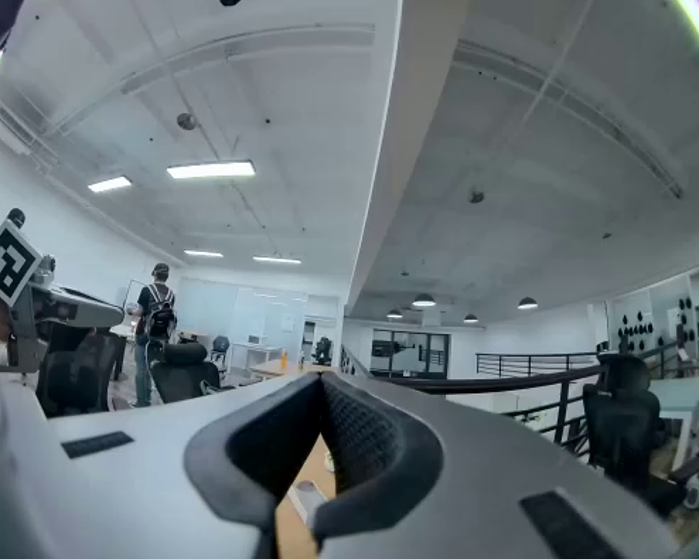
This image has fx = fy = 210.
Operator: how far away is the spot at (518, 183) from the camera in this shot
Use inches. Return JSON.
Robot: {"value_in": 107.4}
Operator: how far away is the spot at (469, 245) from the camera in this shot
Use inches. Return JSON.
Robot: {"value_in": 185.0}
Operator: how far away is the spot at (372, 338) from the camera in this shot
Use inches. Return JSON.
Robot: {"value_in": 258.7}
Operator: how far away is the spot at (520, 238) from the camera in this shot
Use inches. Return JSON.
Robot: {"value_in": 162.7}
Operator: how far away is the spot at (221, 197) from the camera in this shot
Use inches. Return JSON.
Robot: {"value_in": 143.9}
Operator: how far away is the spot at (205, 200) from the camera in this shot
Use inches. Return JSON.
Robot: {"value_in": 146.6}
